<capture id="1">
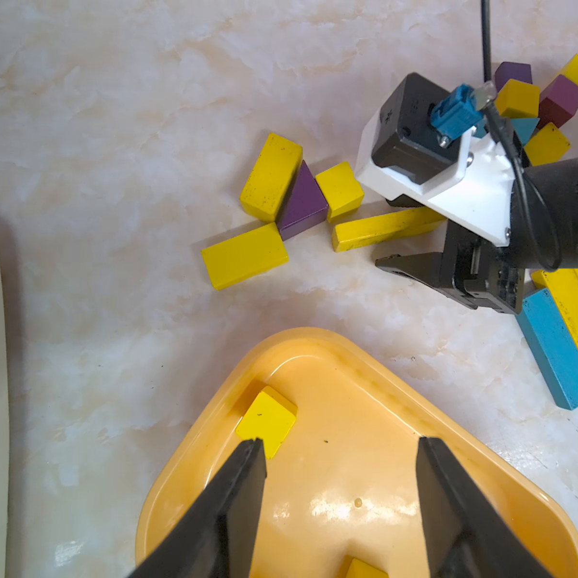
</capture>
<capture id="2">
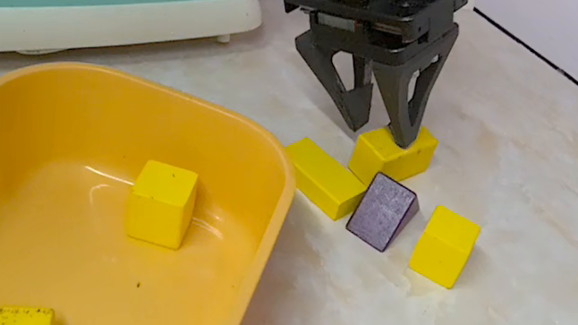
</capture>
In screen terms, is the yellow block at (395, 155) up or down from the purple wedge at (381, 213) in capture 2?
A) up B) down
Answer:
A
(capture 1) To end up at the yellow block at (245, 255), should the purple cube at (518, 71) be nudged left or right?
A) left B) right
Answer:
A
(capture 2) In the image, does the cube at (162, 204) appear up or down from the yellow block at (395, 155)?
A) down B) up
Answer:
A
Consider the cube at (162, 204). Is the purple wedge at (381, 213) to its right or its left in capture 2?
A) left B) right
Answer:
B
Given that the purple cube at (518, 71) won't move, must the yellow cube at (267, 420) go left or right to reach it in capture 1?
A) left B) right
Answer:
B
